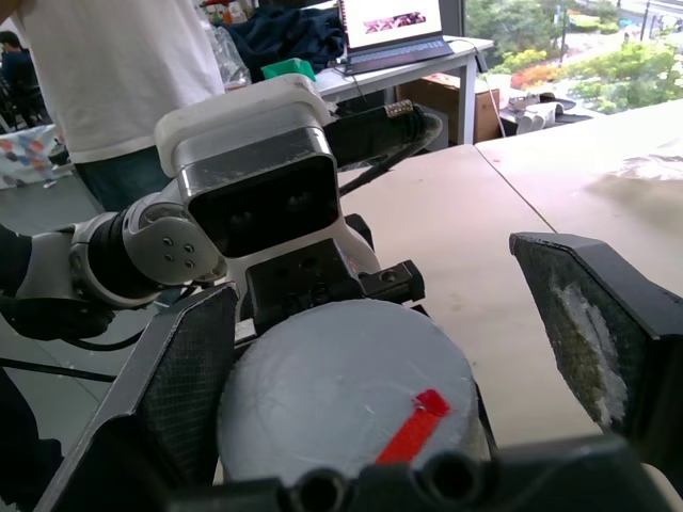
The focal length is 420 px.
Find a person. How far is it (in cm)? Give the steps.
Position in the image: (118, 75)
Opposite edges: (49, 113), (211, 48)
Size in pixels = sqrt((211 - 49)^2 + (113 - 48)^2) = 175 px
Actual size ≈ 38.2 cm
Depth = focal length * actual size / size in pixels = 420 * 38.2 / 175 = 91.7 cm
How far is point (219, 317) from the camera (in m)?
0.09
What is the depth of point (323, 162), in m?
0.11
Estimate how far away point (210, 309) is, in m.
0.09
